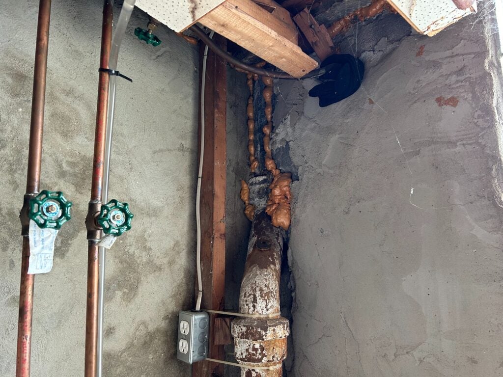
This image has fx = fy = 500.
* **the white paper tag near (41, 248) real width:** 39 mm
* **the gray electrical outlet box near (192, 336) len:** 112 mm
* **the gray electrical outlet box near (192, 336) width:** 64 mm
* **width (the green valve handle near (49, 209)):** 64 mm
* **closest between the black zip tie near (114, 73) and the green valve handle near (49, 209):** the green valve handle
